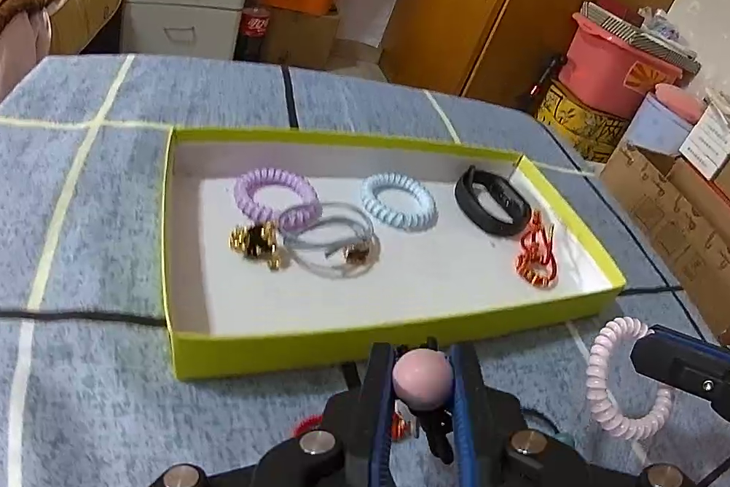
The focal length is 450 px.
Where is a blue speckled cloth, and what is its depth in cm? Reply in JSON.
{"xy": [56, 183], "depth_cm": 20.4}
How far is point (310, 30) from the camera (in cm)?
147.9
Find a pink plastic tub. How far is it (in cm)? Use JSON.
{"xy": [610, 74], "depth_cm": 102.2}
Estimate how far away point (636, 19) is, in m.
1.00
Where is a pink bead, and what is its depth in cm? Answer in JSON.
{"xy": [420, 370], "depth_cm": 10.5}
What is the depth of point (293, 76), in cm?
39.5
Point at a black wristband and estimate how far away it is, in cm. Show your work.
Pixel: (505, 196)
Edges: (463, 175), (520, 232)
Apparent span = √((520 − 463)² + (232 − 175)²) = 81 px
True span ≈ 6.2 cm
Depth = focal length × true span / apparent span = 450 × 6.2 / 81 = 34.4 cm
